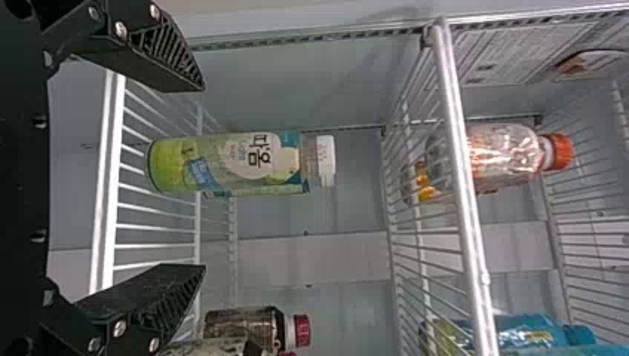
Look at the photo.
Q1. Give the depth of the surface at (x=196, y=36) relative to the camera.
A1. 0.310 meters

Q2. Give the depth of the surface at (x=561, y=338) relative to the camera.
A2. 0.379 meters

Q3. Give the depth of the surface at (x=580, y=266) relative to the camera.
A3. 0.513 meters

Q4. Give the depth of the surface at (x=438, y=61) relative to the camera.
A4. 0.269 meters

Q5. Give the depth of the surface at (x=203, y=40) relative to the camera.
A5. 0.314 meters

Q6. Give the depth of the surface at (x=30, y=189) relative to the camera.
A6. 0.079 meters

